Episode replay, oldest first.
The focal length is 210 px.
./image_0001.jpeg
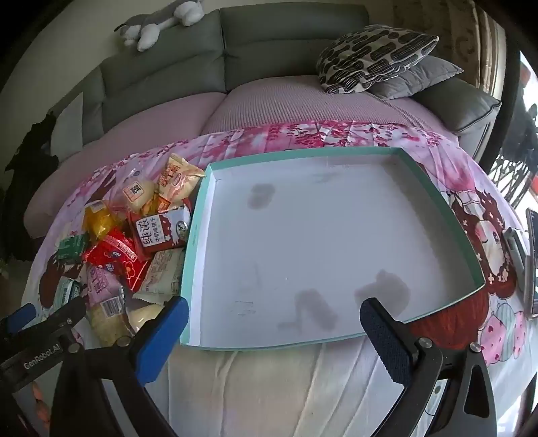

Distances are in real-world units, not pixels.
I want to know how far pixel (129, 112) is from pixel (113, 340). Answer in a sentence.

Pixel (113, 340) lies at a distance from pixel (129, 112) of about 1135 mm.

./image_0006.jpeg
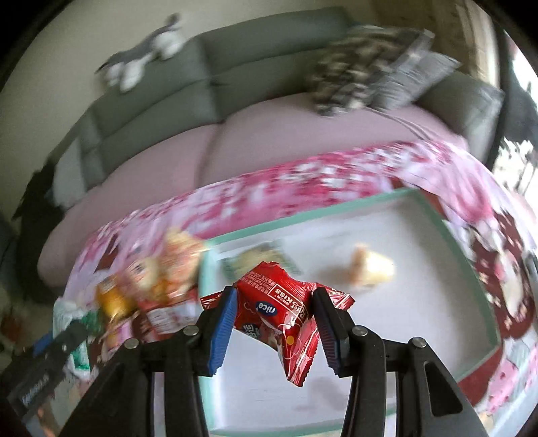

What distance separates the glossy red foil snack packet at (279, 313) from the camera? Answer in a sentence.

In this image, the depth of the glossy red foil snack packet at (279, 313) is roughly 103 mm.

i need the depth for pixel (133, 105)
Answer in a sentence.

The distance from the camera to pixel (133, 105) is 738 mm.

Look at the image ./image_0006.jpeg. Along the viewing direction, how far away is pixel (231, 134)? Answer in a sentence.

The z-distance from the camera to pixel (231, 134) is 572 mm.

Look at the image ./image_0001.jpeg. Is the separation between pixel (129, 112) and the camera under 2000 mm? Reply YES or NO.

YES

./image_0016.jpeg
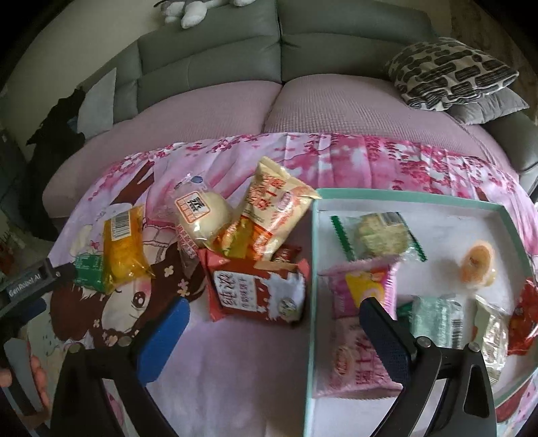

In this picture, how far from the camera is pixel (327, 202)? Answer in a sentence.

Pixel (327, 202) sits 197 mm from the camera.

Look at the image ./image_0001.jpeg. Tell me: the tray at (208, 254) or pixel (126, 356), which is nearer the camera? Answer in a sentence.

Looking at the tray at (208, 254) and pixel (126, 356), what sits nearer the lens is pixel (126, 356).

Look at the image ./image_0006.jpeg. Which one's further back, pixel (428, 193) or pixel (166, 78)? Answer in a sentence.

Between pixel (428, 193) and pixel (166, 78), the greater distance from the camera belongs to pixel (166, 78).

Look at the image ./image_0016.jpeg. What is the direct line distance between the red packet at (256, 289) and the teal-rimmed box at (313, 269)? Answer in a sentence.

Measured in 3D, the distance from the red packet at (256, 289) to the teal-rimmed box at (313, 269) is 44 mm.

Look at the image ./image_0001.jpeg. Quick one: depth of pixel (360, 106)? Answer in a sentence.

The camera sees pixel (360, 106) at a depth of 417 mm.

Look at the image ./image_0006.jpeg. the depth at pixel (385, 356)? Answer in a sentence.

The distance between the lens and pixel (385, 356) is 58 mm.

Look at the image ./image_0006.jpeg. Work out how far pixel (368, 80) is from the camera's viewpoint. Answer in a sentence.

The estimated depth of pixel (368, 80) from the camera is 371 mm.

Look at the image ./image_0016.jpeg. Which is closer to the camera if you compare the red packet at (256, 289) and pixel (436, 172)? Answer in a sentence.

Comparing the red packet at (256, 289) with pixel (436, 172), the nearer to the camera is the red packet at (256, 289).

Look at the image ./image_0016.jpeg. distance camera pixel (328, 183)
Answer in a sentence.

The z-distance from the camera to pixel (328, 183) is 235 mm.

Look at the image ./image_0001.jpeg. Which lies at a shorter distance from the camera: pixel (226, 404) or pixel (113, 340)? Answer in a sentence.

Comparing pixel (226, 404) with pixel (113, 340), the nearer to the camera is pixel (226, 404).

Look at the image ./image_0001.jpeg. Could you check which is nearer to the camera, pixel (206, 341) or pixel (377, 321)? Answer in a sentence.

From the camera's viewpoint, the closer of pixel (206, 341) and pixel (377, 321) is pixel (377, 321).

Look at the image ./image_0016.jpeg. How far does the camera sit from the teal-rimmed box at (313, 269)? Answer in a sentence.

The teal-rimmed box at (313, 269) appears at a camera distance of 148 mm.

